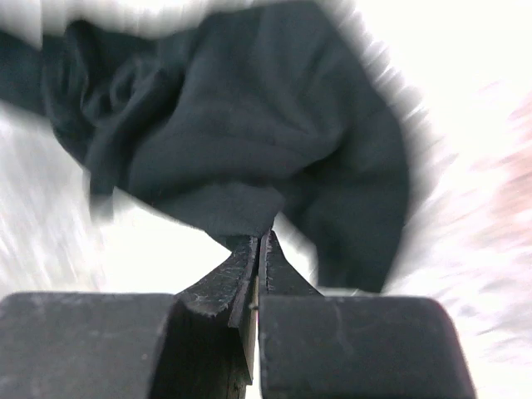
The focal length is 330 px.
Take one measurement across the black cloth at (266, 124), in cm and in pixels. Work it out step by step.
Real size ≈ 37.7 cm
Opposite edges: (43, 41), (408, 177)
Size in the image = √((408 - 43)² + (177 - 41)²) = 390 px
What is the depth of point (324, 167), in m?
0.28
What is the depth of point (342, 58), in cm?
28.4
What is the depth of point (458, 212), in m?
0.27
